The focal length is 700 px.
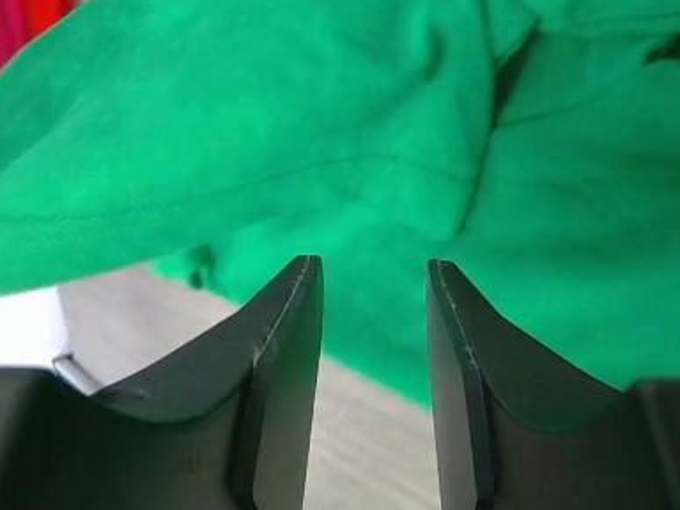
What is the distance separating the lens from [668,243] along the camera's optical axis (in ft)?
0.443

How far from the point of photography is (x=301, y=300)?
0.118 meters

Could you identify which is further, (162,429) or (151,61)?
(151,61)

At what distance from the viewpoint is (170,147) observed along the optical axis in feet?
0.535

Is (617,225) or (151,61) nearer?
(617,225)

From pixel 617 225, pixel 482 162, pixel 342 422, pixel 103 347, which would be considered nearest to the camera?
pixel 617 225

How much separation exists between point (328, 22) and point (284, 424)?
102 mm

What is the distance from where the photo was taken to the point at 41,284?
180 millimetres

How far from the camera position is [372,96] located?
0.531 ft

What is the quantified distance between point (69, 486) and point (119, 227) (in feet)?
0.445

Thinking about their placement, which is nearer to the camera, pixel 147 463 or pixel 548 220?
pixel 147 463

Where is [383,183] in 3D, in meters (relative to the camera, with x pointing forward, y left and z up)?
(0.178, -0.011, 0.019)

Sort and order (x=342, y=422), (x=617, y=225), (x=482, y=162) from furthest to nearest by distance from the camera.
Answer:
(x=342, y=422) > (x=482, y=162) > (x=617, y=225)

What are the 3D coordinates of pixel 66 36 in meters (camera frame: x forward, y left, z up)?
(0.204, 0.081, 0.065)

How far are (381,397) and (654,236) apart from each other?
0.128 metres

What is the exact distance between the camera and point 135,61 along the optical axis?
0.184 meters

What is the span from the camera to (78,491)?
1.68 inches

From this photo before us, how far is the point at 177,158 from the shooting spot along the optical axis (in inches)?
6.43

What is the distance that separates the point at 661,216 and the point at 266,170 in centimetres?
8.9

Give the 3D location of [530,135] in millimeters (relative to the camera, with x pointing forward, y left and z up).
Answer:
(154, -43, 27)

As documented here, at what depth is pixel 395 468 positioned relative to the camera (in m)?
0.249

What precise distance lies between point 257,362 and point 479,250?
10.0 centimetres
